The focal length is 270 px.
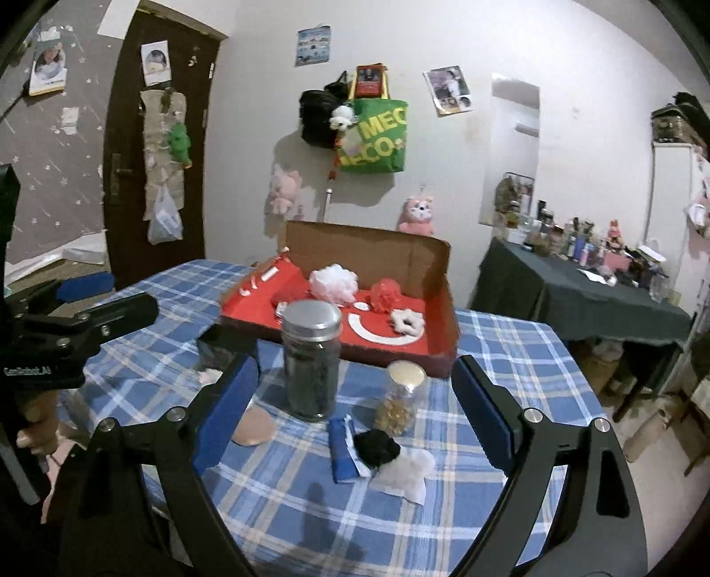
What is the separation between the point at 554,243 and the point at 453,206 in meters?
0.573

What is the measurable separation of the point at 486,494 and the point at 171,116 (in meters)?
1.894

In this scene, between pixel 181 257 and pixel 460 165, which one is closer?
pixel 460 165

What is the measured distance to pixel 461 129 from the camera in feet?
3.869

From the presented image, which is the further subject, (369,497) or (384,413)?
(384,413)

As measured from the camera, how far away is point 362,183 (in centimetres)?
140.5

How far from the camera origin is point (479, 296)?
1.379 m

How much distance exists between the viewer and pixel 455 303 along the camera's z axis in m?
1.520

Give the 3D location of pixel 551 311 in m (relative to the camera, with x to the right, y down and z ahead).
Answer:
(0.660, 0.094, 0.730)

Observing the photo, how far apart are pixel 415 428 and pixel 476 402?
0.228m

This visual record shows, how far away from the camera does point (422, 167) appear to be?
130.3 cm

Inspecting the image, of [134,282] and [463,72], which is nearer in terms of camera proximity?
[463,72]

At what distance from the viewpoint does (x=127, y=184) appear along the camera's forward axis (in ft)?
3.214

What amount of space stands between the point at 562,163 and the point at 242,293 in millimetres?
1650

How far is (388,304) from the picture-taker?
0.513 meters

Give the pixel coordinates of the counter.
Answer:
[510, 346]

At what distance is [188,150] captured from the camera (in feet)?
4.473

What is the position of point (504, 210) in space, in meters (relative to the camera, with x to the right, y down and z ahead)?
(0.814, -0.391, 1.272)

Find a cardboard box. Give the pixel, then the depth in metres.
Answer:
(368,253), 0.579 metres
